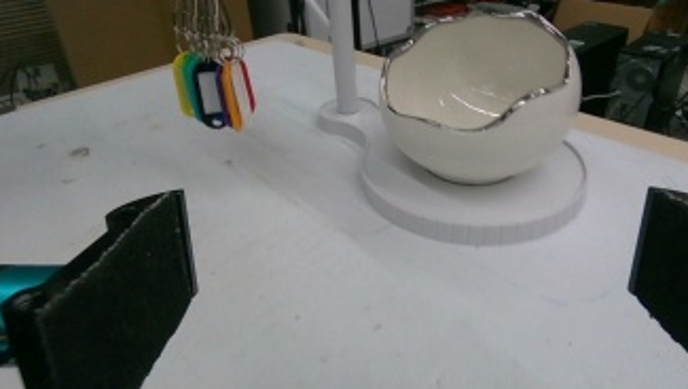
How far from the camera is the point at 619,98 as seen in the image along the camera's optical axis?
1.561 m

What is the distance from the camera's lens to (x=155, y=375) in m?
0.231

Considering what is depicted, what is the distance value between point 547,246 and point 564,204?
0.107 ft

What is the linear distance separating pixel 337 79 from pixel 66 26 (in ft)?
6.937

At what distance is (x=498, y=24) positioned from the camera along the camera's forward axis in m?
0.318

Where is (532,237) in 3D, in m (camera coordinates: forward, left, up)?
(0.286, -0.119, -0.027)

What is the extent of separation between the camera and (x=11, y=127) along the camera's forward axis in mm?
522

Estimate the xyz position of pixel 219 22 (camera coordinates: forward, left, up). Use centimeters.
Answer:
(28.4, 7.6, 10.6)

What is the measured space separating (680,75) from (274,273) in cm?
181.5

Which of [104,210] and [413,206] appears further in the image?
[104,210]

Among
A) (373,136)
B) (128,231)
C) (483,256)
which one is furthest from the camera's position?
(373,136)

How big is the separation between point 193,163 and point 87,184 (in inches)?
3.45

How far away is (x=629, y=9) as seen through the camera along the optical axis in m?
2.135

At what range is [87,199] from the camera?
376 millimetres

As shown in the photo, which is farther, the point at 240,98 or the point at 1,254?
the point at 1,254

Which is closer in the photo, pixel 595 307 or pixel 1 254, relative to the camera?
pixel 595 307

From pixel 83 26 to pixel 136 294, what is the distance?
7.842ft

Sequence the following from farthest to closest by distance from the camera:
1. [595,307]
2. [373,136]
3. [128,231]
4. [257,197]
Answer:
[373,136]
[257,197]
[595,307]
[128,231]

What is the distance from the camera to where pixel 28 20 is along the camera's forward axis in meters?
2.493

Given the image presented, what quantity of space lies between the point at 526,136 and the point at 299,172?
0.185 metres

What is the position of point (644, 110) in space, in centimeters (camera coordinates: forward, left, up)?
(151.6, -102.5, 28.5)

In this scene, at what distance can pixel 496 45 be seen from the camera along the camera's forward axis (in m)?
0.329

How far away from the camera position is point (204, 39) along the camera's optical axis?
0.939 ft
